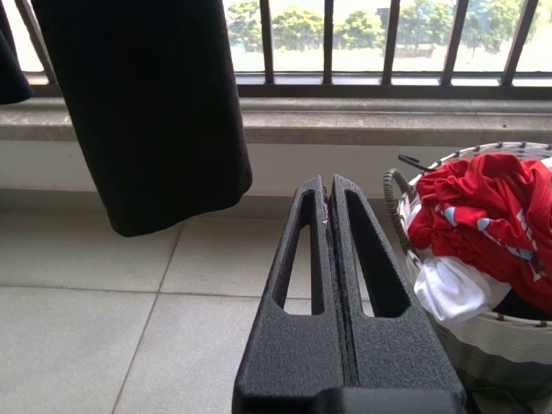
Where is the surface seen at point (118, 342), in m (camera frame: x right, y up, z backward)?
(-0.312, -0.268, -0.840)

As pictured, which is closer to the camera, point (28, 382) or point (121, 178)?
point (121, 178)

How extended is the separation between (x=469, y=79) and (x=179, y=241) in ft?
2.458

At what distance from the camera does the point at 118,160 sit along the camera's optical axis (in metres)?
0.317

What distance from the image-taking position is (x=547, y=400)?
0.703 m

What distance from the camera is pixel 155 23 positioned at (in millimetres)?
268

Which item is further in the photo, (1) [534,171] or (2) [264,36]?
(2) [264,36]

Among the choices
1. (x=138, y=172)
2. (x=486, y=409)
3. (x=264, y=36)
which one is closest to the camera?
(x=138, y=172)

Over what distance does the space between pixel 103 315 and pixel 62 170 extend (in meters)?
0.390

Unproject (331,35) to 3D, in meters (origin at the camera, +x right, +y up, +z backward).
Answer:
(0.112, 0.346, -0.845)

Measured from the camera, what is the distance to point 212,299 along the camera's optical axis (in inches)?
35.42

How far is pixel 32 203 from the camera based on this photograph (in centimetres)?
113.6

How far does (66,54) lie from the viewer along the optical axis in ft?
0.890

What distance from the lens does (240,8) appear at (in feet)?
2.839

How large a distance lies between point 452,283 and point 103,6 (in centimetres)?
44.3

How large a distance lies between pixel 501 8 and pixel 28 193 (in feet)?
3.878

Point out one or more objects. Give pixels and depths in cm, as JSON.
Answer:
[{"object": "basket", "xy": [541, 339], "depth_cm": 47.4}, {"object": "black shirt", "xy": [145, 91], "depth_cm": 29.0}, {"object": "red garment", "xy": [506, 228], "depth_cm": 45.0}]

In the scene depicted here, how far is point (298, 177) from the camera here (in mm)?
983
